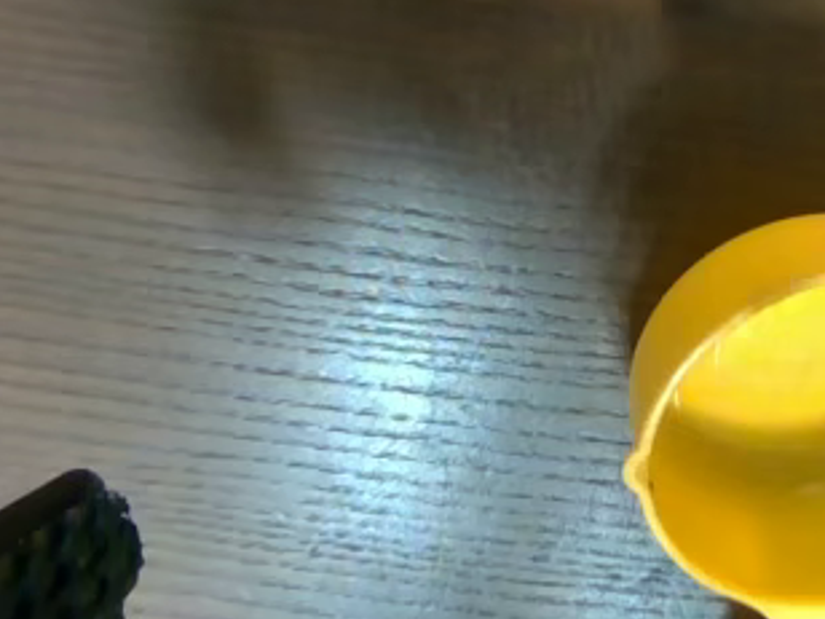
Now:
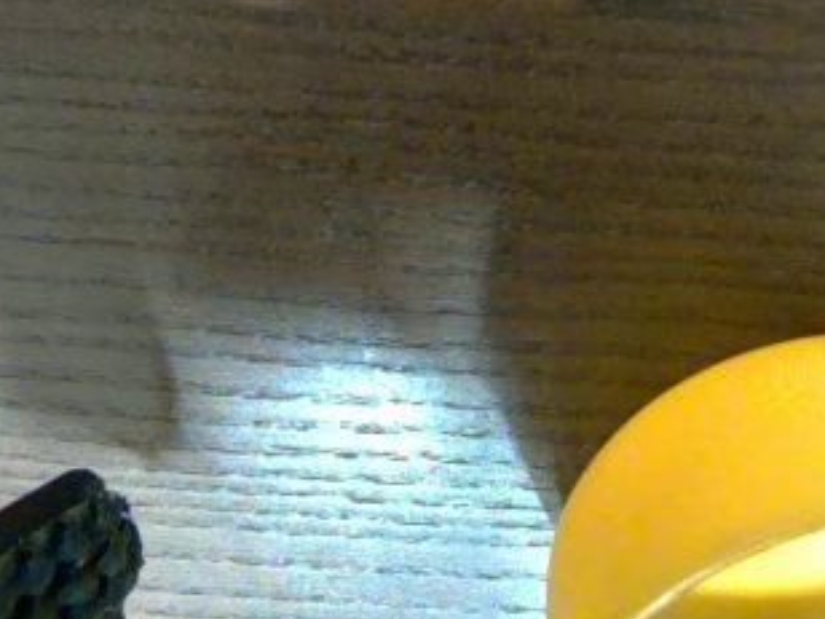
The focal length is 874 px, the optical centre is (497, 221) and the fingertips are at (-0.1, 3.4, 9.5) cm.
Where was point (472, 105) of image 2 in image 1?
[594, 72]
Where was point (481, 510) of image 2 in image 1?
[573, 360]
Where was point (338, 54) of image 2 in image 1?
[515, 34]
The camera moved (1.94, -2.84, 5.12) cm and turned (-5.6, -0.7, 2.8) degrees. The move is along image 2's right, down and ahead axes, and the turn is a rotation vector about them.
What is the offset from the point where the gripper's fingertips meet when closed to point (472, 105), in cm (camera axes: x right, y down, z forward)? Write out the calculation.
In image 1: (594, 72)
Lens distortion: small
Without the rotation = (594, 72) rotated by (5.6, 0.7, -2.8) degrees = (597, -23)
Disparity in y = -23 − 105 = -128 px
Pixels from centre = -23 − 221 = -244 px
Depth = (focal length × move down − pixels from centre × move ahead) ÷ disparity = (874 × (-2.84) − (-244) × 5.12) ÷ (-128) = (-2482.16 − (-1249.28)) ÷ (-128) = -1232.88 ÷ (-128) = 9.6 cm
Right of the camera = (x − centre x) × depth ÷ focal length = (472 − 497) × 9.6 ÷ 874 = -0.3 cm
Down from the camera = (y − centre y) × depth ÷ focal length = (105 − 221) × 9.6 ÷ 874 = -1.3 cm
Offset = (right, down, depth) − fingertips = (-0.3, -1.3, 9.6) − (-0.1, 3.4, 9.5) = (-0.2, -4.7, 0.1) cm
Would the fingertips close on that exact spot? no
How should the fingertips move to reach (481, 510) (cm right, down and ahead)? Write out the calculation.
In image 1: (573, 360)
Lens distortion: small
Without the rotation = (573, 360) rotated by (5.6, 0.7, -2.8) degrees = (587, 270)
Disparity in y = 270 − 510 = -240 px
Pixels from centre = 270 − 221 = 49 px
Depth = (focal length × move down − pixels from centre × move ahead) ÷ disparity = (874 × (-2.84) − 49 × 5.12) ÷ (-240) = (-2482.16 − 250.88) ÷ (-240) = -2733.04 ÷ (-240) = 11.4 cm
Right of the camera = (x − centre x) × depth ÷ focal length = (481 − 497) × 11.4 ÷ 874 = -0.2 cm
Down from the camera = (y − centre y) × depth ÷ focal length = (510 − 221) × 11.4 ÷ 874 = 3.8 cm
Offset = (right, down, depth) − fingertips = (-0.2, 3.8, 11.4) − (-0.1, 3.4, 9.5) = (-0.1, 0.4, 1.9) cm
Would the fingertips close on that exact spot? maybe
